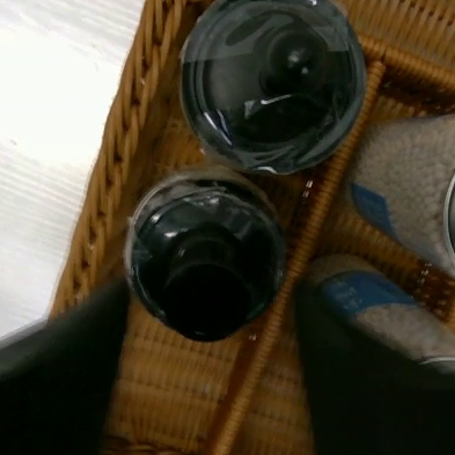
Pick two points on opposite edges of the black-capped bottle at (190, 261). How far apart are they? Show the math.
Physical size ~ 5.6 cm
Endpoints: (139, 298), (271, 205)
Apparent size = sqrt((271 - 139)**2 + (298 - 205)**2) = 161 px
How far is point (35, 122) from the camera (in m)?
0.26
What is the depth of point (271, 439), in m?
0.29
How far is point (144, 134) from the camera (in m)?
0.22
